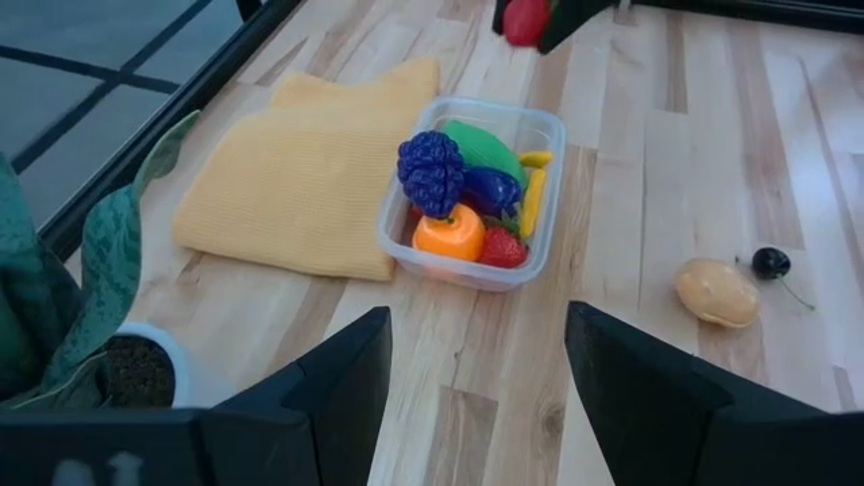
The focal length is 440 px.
If arms enter from the left and right edges of the photo and the nearer arm always does the grasp, should the right arm take the dark cherry at (772, 263)?

Yes.

Which word wrongly describes where the dark cherry at (772, 263) is relative to the purple eggplant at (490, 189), left or right?

Left.

